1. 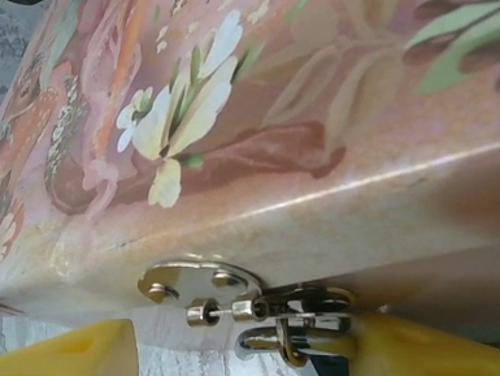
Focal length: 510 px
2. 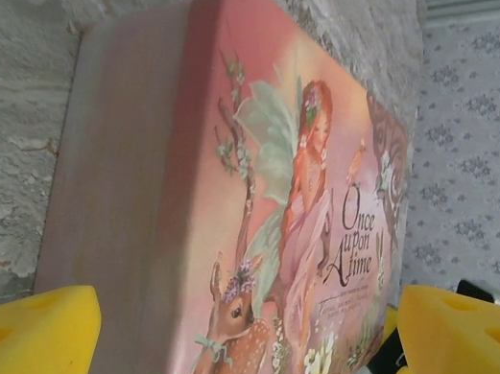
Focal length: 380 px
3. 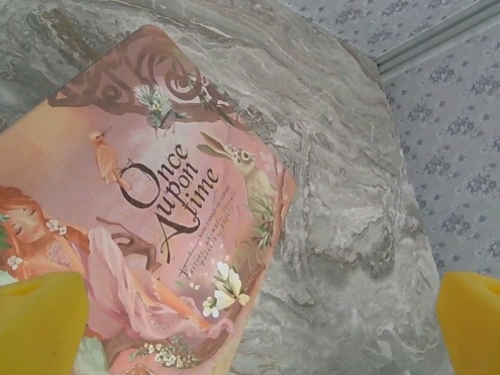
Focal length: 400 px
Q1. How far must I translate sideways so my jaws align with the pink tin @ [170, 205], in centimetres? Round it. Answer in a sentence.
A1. To line the gripper up with the pink tin @ [170, 205], it needs to move 6cm left.

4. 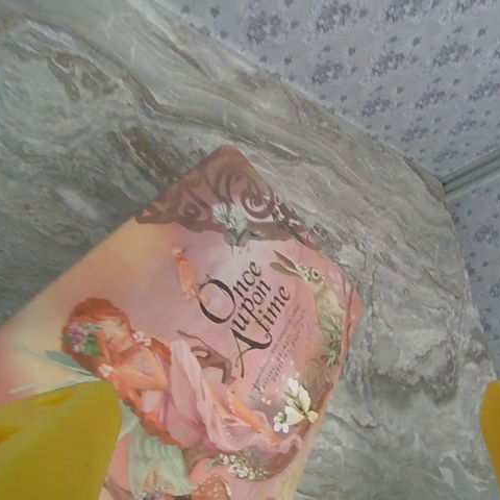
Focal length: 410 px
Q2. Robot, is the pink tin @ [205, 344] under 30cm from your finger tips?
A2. yes

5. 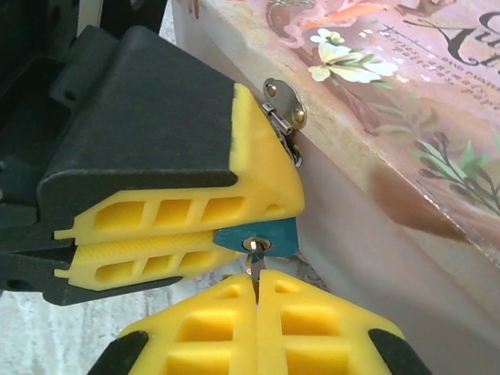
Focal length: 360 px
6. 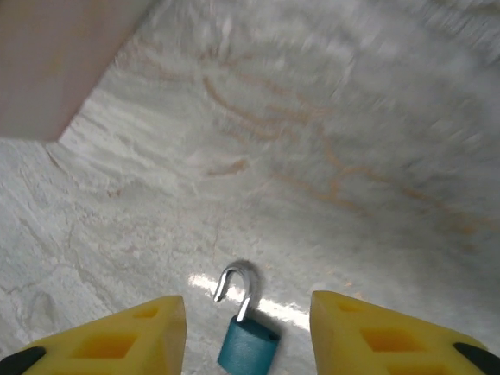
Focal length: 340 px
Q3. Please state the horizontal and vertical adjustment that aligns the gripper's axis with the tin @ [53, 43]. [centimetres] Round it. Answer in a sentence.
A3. The lateral and vertical move bringing the gripper in line with the tin @ [53, 43] is 10cm left and 6cm up.

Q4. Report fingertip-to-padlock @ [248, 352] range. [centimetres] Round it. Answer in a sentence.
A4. From the fingertips, the distance to the padlock @ [248, 352] comes to 7cm.

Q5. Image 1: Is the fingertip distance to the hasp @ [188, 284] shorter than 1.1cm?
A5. no

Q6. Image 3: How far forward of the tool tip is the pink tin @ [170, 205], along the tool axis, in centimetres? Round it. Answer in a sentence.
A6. Counting only the direction the gripper points, the pink tin @ [170, 205] is ahead of the jaw tips by 13cm.

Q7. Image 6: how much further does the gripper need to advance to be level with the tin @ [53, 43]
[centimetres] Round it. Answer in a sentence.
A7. Measured along the approach axis, the fingertips are short of the tin @ [53, 43] by 11cm.

